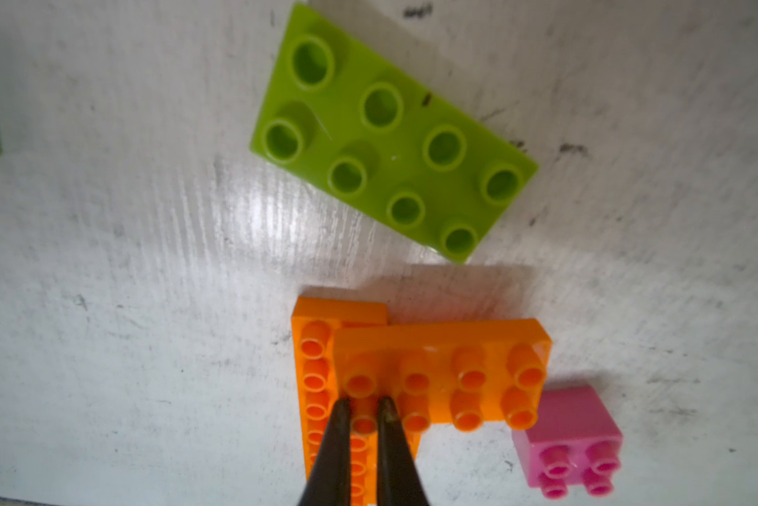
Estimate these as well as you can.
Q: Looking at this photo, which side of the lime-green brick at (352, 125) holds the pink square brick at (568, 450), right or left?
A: right
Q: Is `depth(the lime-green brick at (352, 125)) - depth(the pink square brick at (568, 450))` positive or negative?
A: negative
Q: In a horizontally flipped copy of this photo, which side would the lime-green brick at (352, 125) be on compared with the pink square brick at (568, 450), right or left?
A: right
